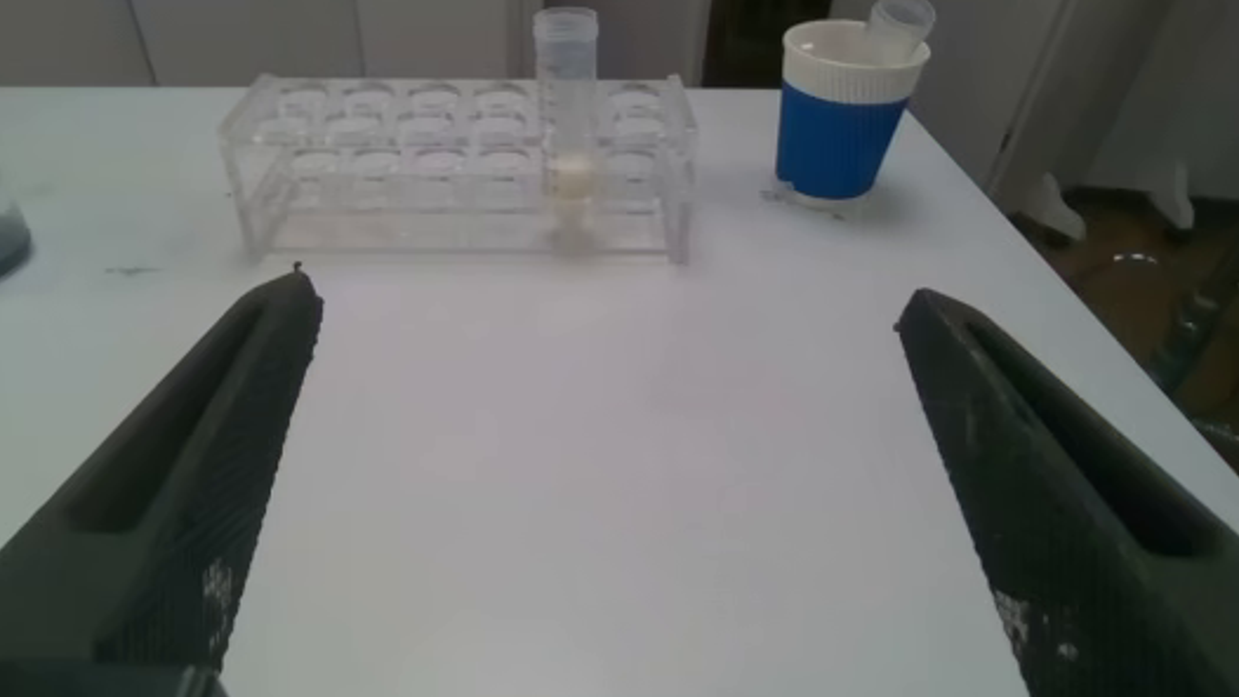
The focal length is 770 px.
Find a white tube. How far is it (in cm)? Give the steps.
Position in the image: (568, 125)
Opposite edges: (565, 8), (565, 253)
Apparent span = 253 - 8 = 245 px
True span ≈ 12.3 cm
Depth = focal length · true span / apparent span = 770 · 12.3 / 245 = 38.7 cm
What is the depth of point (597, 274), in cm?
40.5
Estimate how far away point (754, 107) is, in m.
0.57
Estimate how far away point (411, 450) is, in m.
0.31
